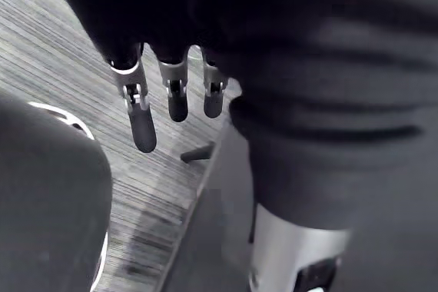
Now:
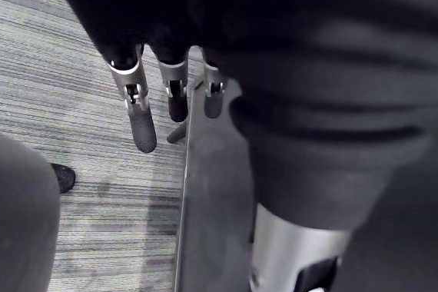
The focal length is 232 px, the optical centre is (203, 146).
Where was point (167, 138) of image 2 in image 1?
[181, 156]
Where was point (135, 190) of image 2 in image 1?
[136, 192]
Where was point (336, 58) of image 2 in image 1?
on the gripper
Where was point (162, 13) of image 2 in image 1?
on the gripper
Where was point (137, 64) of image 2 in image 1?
on the gripper
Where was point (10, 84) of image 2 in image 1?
[63, 63]
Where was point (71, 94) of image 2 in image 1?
[111, 88]
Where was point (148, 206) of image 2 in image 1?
[142, 212]
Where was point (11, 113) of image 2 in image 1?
[55, 87]
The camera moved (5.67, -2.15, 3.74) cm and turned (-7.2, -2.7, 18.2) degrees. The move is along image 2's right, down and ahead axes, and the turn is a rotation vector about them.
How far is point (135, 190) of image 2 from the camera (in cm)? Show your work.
Same point in image 1: (136, 192)
Lens distortion: small
Corrected for the turn = (136, 192) rotated by (7.2, 2.7, -18.2) degrees = (161, 179)
Shift in x = 161 − 135 = 26 px
Pixels from centre = 161 − 203 = -42 px
Depth = (focal length × move right − pixels from centre × move ahead) / shift = (232 × 5.67 − (-42) × 3.74) / 26 = (1315.44 − (-157.08)) / 26 = 1472.52 / 26 = 56.6 cm
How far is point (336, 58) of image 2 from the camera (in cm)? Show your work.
Same point in image 1: it moves with the camera, so can't triangulate
Depth by eye ≈ 4.7 cm
